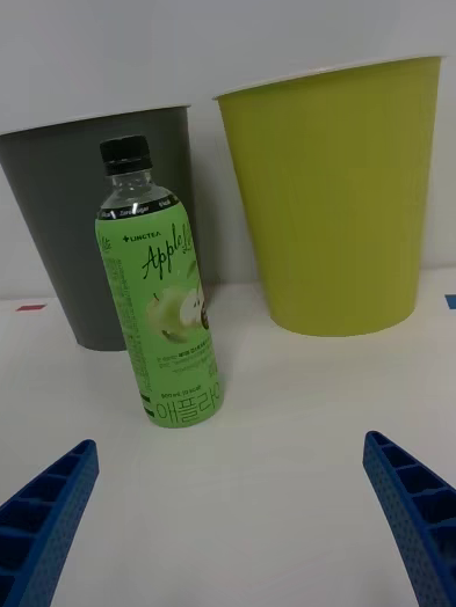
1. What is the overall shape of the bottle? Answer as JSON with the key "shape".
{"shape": "cylinder"}
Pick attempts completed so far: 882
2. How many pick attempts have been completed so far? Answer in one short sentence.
So far, 882 pick attempts have been completed.
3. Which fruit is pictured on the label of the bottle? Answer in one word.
Apple
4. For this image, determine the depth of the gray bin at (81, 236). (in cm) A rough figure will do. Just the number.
43
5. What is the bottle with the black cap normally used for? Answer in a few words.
Holding a drink
